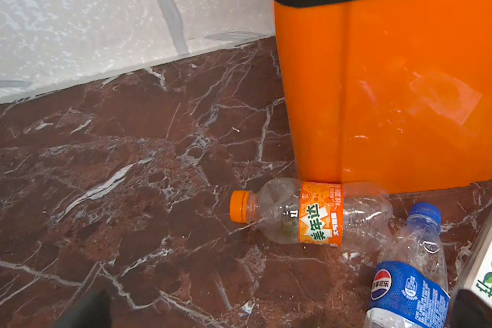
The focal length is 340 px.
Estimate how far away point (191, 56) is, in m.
0.56
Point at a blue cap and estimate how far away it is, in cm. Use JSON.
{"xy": [426, 210], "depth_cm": 34.5}
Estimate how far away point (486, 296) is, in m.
0.28
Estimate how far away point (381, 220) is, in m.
0.32
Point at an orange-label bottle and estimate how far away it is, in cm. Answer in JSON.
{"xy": [320, 205], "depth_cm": 32.5}
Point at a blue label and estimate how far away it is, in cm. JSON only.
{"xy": [405, 292], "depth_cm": 28.7}
